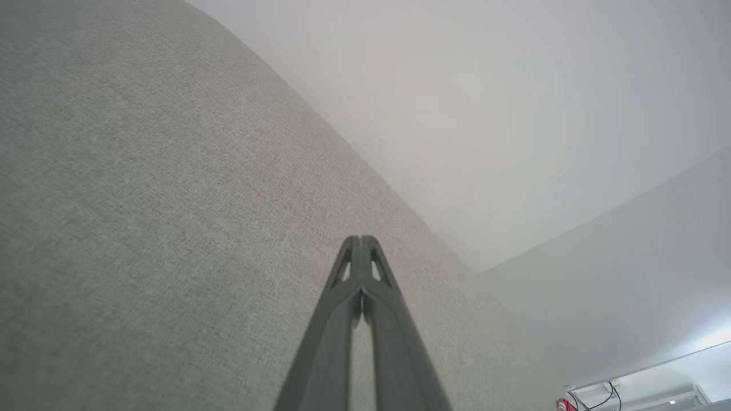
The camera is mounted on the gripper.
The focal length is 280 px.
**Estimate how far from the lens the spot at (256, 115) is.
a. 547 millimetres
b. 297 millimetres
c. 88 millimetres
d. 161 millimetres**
b

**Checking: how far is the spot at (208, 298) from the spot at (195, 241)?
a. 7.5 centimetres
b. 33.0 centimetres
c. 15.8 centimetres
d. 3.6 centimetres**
d

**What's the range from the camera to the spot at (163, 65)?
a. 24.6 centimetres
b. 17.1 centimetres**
a

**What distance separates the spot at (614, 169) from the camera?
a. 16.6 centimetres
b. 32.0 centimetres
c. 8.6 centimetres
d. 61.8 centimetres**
d

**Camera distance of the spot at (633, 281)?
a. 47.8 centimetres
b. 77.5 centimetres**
b

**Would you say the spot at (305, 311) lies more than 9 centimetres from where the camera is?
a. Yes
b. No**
a

